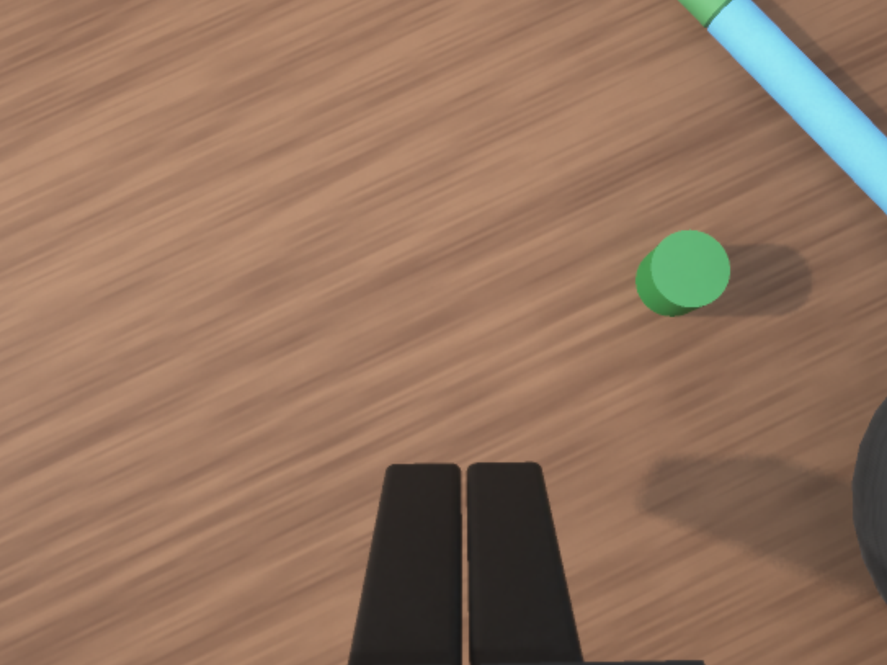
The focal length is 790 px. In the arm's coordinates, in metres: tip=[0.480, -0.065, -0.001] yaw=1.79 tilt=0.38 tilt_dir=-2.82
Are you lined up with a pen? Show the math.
Pen: at (845, 134)
Spot straight below the gripper: (471, 471)
Error right in the picture ≈ 0.081 m
Error up in the picture ≈ 0.071 m
Picture right, in the arm's axes = (cos(yaw), sin(yaw)) = (cos(1.79), sin(1.79)) = (-0.217, 0.976)
Picture up, in the arm's axes = (-sin(yaw), cos(yaw)) = (-0.976, -0.217)
Move = error right * picture right + error up * picture up = 0.081 * (-0.217, 0.976) + 0.071 * (-0.976, -0.217) = (-0.087, 0.064) m
New position = tip + move = (0.480, -0.065) + (-0.087, 0.064) = (0.393, -0.001) m
Distance to move = sqrt((-0.087)^2 + 0.064^2) = 0.108 m
Lined up (within 0.02 m)? 0.108 >= 0.02, so no
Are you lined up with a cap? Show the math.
Cap: at (683, 273)
Spot straight below the gripper: (471, 471)
Error right in the picture ≈ 0.044 m
Error up in the picture ≈ 0.039 m
Picture right, in the arm's axes = (cos(yaw), sin(yaw)) = (cos(1.79), sin(1.79)) = (-0.217, 0.976)
Picture up, in the arm's axes = (-sin(yaw), cos(yaw)) = (-0.976, -0.217)
Move = error right * picture right + error up * picture up = 0.044 * (-0.217, 0.976) + 0.039 * (-0.976, -0.217) = (-0.048, 0.034) m
New position = tip + move = (0.480, -0.065) + (-0.048, 0.034) = (0.432, -0.031) m
Distance to move = sqrt((-0.048)^2 + 0.034^2) = 0.059 m
Lined up (within 0.02 m)? 0.059 >= 0.02, so no
